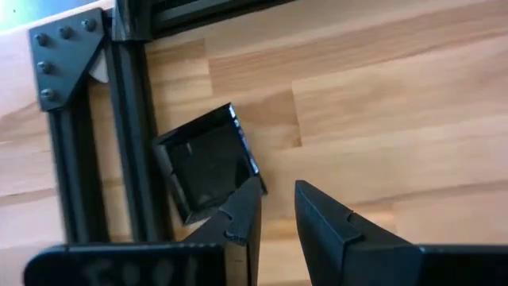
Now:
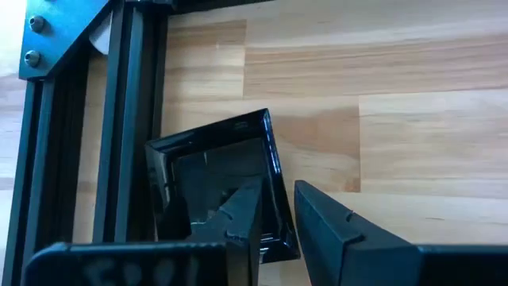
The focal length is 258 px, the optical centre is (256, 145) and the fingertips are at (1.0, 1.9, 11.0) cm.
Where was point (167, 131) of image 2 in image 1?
[162, 129]
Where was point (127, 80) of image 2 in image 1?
[127, 99]
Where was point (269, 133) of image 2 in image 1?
[235, 119]
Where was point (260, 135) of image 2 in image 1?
[230, 121]
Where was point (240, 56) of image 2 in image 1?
[205, 66]
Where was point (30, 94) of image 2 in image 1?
[52, 121]
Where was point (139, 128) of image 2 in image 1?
[143, 131]
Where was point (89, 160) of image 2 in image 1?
[107, 162]
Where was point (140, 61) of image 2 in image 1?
[133, 83]
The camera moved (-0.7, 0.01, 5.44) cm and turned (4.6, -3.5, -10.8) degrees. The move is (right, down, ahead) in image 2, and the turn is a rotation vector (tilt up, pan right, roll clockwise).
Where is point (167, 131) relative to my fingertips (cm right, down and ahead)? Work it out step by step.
Match in image 1: (162, 129)
Lens distortion: small
Corrected for the turn = (162, 129) rotated by (-4.6, 3.5, 10.8) degrees = (182, 134)
Disparity in x = 182 - 167 = 15 px
Pixels from centre = 182 - 256 = -74 px
Depth = (focal length * move right - pixels from centre * move ahead) / disparity = (258 * (-0.7) - (-74) * 5.44) / 15 = (-180.6 - (-402.56)) / 15 = 221.96 / 15 = 14.8 cm
Right of the camera = (x - centre x) * depth / focal length = (167 - 256) * 14.8 / 258 = -5.1 cm
Down from the camera = (y - centre y) * depth / focal length = (131 - 145) * 14.8 / 258 = -0.8 cm
Offset = (right, down, depth) - fingertips = (-5.1, -0.8, 14.8) - (1.0, 1.9, 11.0) = (-6.1, -2.7, 3.8) cm
Between the fingers? no
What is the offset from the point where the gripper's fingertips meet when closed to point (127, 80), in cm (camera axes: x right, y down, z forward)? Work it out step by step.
Match in image 1: (127, 99)
Lens distortion: small
Corrected for the turn = (127, 99) rotated by (-4.6, 3.5, 10.8) degrees = (156, 100)
Disparity in x = 156 - 127 = 29 px
Pixels from centre = 156 - 256 = -100 px
Depth = (focal length * move right - pixels from centre * move ahead) / disparity = (258 * (-0.7) - (-100) * 5.44) / 29 = (-180.6 - (-544)) / 29 = 363.4 / 29 = 12.5 cm
Right of the camera = (x - centre x) * depth / focal length = (127 - 256) * 12.5 / 258 = -6.2 cm
Down from the camera = (y - centre y) * depth / focal length = (80 - 145) * 12.5 / 258 = -3.1 cm
Offset = (right, down, depth) - fingertips = (-6.2, -3.1, 12.5) - (1.0, 1.9, 11.0) = (-7.2, -5.0, 1.5) cm
Between the fingers? no
